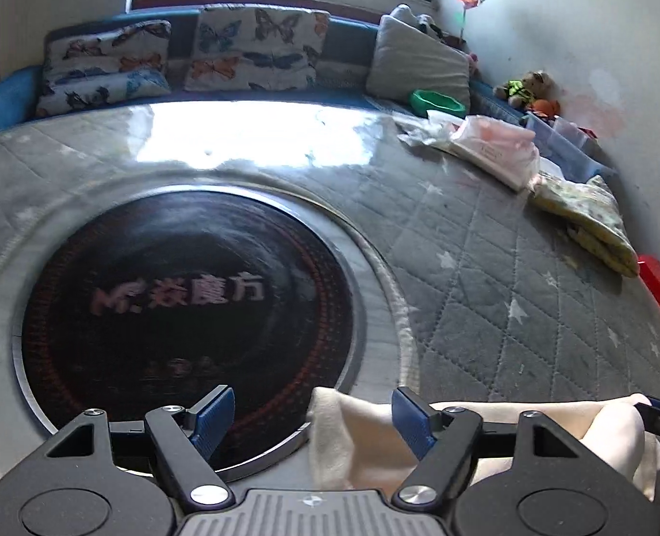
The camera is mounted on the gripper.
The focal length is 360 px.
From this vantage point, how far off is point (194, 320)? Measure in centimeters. Approximately 19.7 cm.
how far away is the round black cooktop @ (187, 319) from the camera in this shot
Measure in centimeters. Approximately 19.6 cm.
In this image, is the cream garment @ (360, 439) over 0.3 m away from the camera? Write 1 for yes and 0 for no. 0
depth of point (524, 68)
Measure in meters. Approximately 1.621 m.
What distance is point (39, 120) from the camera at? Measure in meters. Approximately 1.002 m.
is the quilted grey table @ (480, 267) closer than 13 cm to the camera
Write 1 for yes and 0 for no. 0
